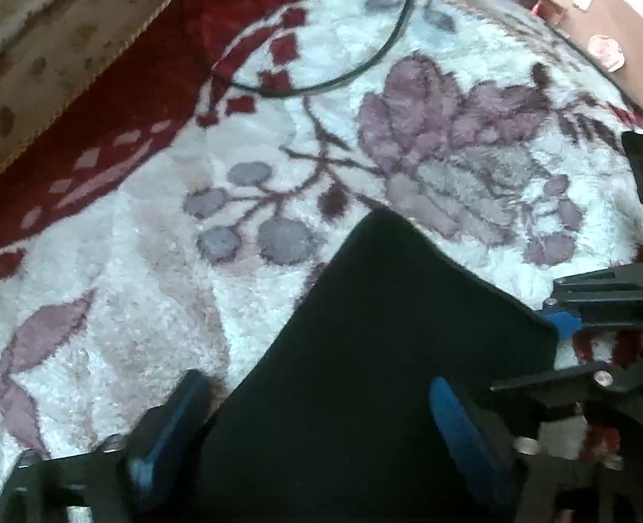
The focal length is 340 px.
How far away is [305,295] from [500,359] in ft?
0.274

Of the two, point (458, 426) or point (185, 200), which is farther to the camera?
point (185, 200)

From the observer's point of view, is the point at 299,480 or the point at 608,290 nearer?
the point at 299,480

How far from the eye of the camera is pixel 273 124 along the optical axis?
0.721ft

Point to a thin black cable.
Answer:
(324, 86)

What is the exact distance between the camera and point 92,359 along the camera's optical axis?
102mm

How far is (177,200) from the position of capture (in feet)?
0.529

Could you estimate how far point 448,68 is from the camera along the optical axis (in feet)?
0.626

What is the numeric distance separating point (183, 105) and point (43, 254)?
15.2 cm

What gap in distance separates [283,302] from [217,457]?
0.067m

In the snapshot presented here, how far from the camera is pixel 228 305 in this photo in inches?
5.13

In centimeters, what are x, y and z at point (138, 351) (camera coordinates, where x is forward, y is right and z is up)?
(10.9, -6.8, -3.2)

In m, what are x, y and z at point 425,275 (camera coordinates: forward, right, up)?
(0.122, 0.039, -0.005)

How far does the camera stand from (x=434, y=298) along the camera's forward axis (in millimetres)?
118

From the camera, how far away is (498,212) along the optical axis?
0.193 meters

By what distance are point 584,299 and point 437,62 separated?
174 millimetres

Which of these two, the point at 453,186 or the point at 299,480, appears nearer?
the point at 299,480

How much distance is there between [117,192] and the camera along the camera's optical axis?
161 millimetres
